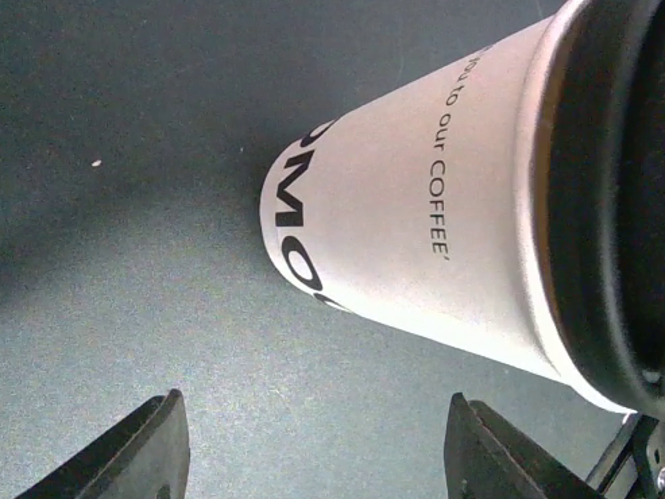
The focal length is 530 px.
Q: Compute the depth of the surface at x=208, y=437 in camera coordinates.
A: 17.1 centimetres
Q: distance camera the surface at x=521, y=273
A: 8.8 centimetres
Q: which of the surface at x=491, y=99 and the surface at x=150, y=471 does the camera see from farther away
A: the surface at x=491, y=99
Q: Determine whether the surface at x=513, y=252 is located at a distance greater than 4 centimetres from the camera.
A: yes
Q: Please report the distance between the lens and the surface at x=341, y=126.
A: 14.8 centimetres
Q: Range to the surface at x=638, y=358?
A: 8.7 centimetres
